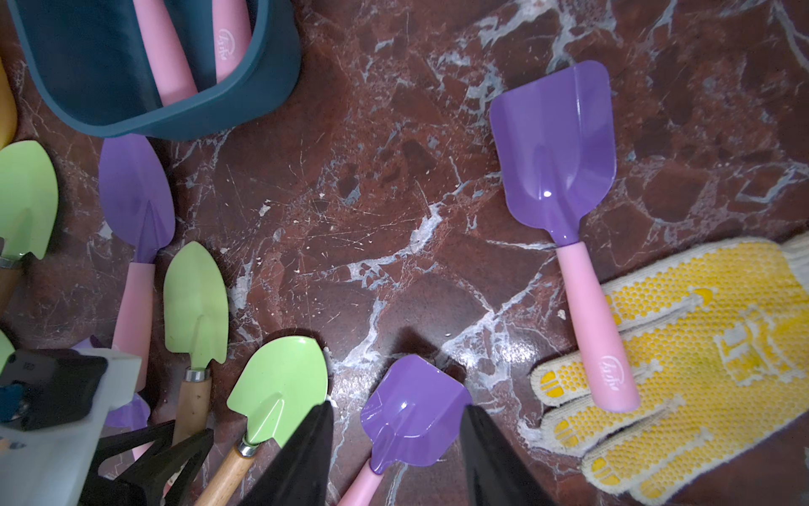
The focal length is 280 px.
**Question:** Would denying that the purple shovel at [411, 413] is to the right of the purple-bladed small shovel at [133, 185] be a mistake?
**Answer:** yes

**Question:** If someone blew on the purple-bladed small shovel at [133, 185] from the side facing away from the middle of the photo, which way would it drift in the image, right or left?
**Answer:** right

